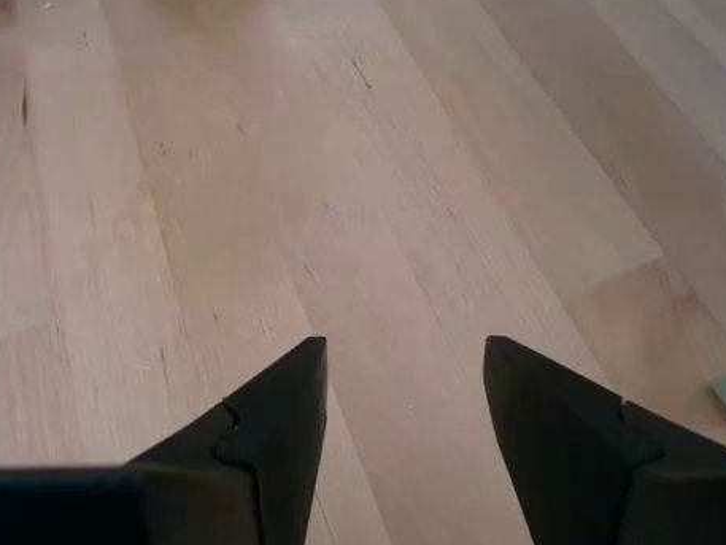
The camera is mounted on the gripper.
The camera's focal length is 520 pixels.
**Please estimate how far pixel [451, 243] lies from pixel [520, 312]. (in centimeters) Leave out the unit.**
3.9

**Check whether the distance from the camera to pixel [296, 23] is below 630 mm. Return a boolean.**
True

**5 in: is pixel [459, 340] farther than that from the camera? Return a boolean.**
True

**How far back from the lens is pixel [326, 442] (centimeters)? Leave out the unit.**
18.4

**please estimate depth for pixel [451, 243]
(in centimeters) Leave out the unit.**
21.2

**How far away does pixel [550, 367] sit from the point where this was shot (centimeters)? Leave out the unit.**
8.8

